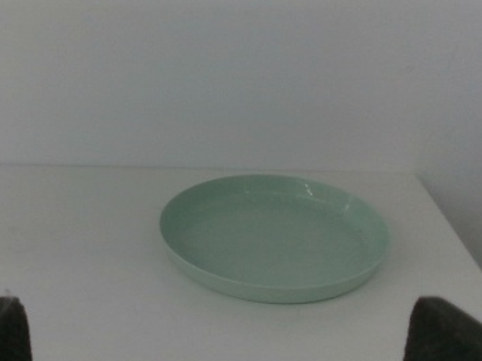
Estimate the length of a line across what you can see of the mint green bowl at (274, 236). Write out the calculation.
Physical span ≈ 18.2 cm
Opposite edges: (163, 238), (387, 238)
Apparent span = 387 − 163 = 224 px
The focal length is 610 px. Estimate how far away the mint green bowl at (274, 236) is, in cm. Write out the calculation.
Depth = focal length × physical span / apparent span = 610 × 18.2 / 224 = 49.6 cm
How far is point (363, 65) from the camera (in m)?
0.61
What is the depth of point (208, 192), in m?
0.56
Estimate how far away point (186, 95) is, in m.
0.62
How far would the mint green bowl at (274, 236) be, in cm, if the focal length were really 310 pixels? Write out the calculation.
Depth = focal length × physical span / apparent span = 310 × 18.2 / 224 = 25.2 cm
